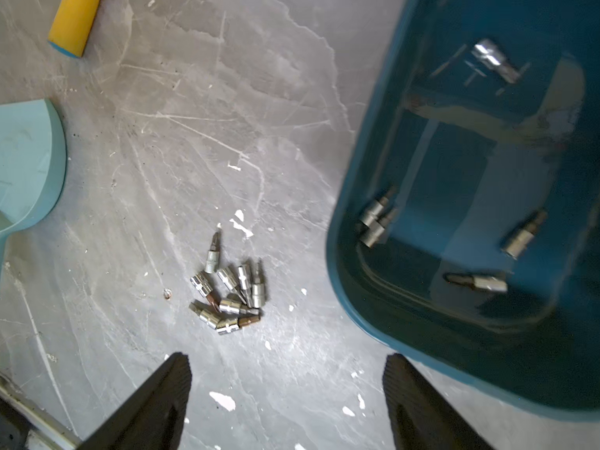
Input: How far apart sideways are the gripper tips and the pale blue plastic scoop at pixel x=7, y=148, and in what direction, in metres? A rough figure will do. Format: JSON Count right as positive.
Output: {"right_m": -0.31}
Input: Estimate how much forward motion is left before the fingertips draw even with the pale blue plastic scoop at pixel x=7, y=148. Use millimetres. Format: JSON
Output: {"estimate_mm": 228}
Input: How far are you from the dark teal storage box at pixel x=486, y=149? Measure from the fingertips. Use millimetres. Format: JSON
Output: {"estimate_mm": 191}
